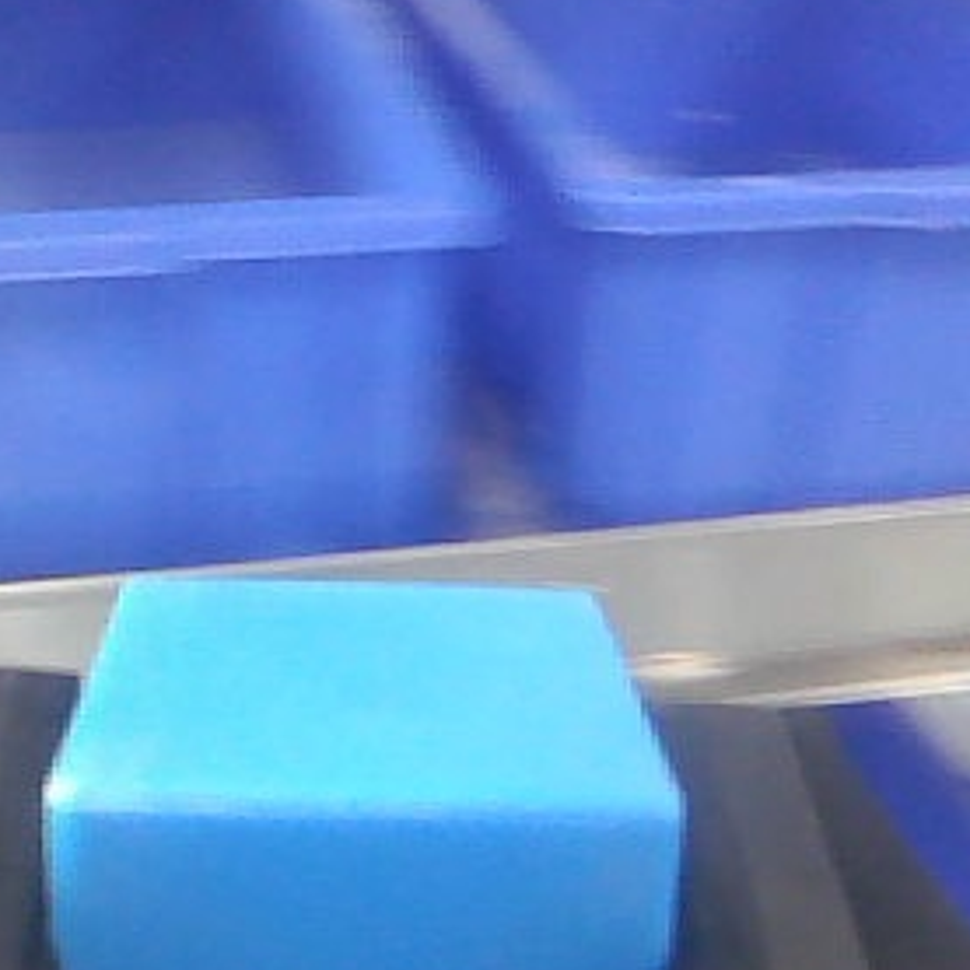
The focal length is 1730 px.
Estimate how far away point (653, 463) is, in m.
0.718
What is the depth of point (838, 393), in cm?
71.8
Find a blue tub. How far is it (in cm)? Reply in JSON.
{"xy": [884, 215], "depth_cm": 67.5}
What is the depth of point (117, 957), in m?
0.095
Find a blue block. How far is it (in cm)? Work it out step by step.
Position in the image: (369, 824)
Opposite edges: (61, 954), (667, 954)
Apparent span = 667 − 61 = 606 px
True span ≈ 3.4 cm
Depth = focal length × true span / apparent span = 1730 × 3.4 / 606 = 9.7 cm
